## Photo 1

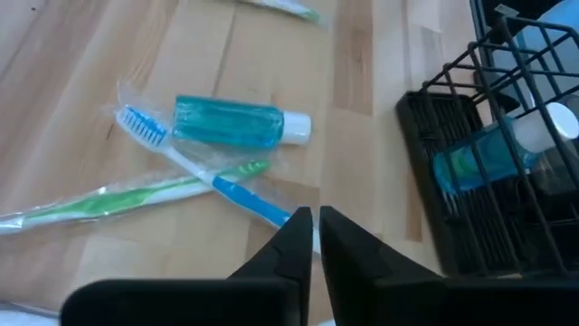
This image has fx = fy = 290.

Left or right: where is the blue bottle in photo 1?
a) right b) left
a
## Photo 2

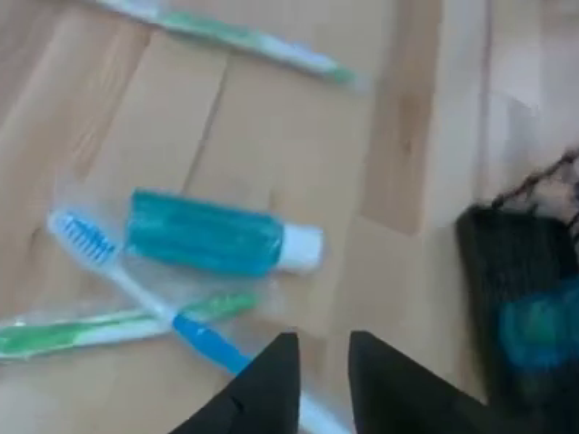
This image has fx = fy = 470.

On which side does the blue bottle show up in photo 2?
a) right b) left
b
